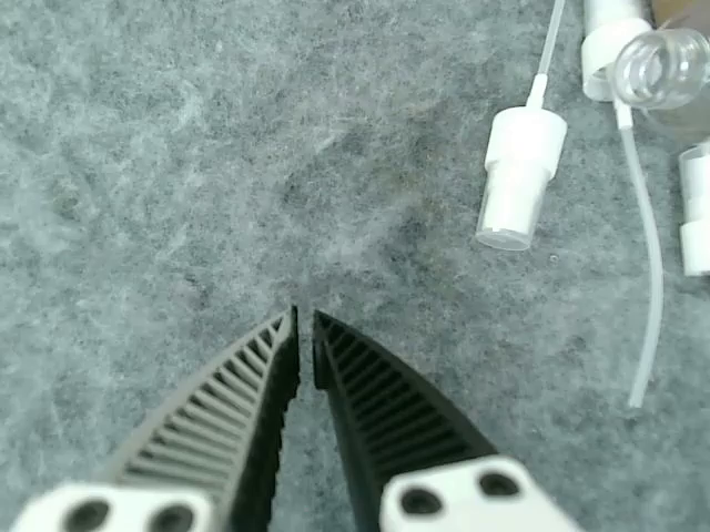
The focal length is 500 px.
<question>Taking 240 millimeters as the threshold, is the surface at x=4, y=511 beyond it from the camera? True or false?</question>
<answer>false</answer>
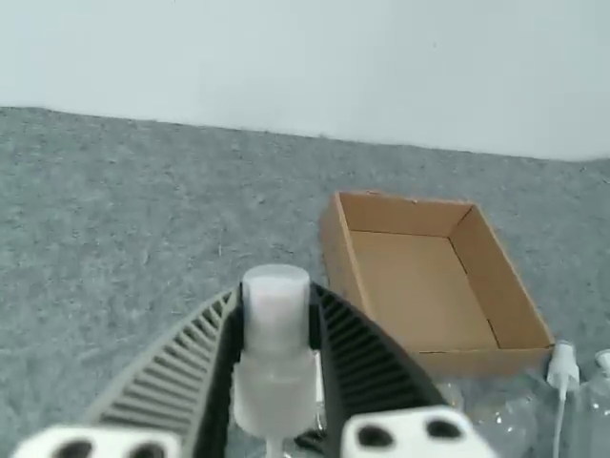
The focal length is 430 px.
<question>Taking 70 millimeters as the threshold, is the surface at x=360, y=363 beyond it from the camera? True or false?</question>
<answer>true</answer>
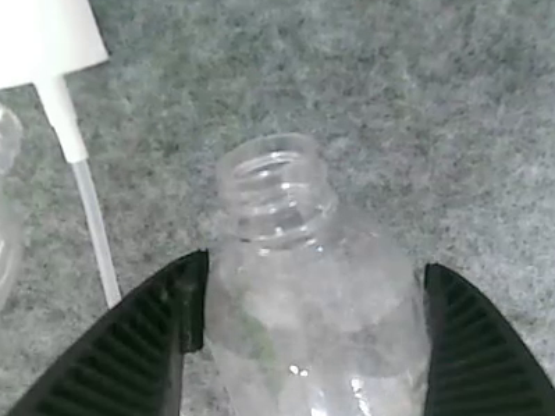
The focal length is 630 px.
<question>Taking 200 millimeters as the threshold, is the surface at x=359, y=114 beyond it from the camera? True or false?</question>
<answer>false</answer>
